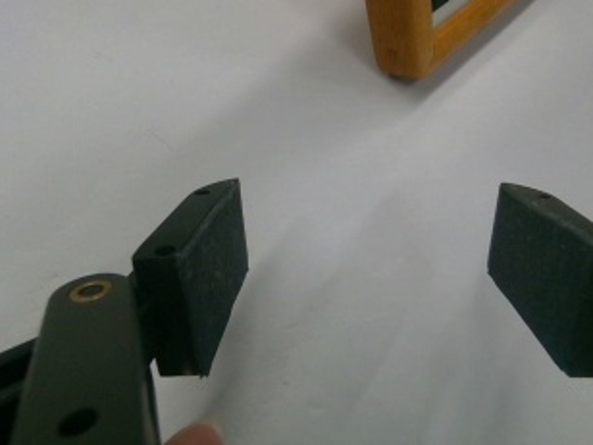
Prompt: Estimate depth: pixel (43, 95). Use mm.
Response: It's about 155mm away.

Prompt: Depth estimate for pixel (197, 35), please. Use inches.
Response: That's 6.8in.

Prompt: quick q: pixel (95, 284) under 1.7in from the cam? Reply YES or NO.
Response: NO

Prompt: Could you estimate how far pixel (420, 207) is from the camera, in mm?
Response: About 138mm from the camera.

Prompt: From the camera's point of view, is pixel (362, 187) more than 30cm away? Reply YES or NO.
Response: NO

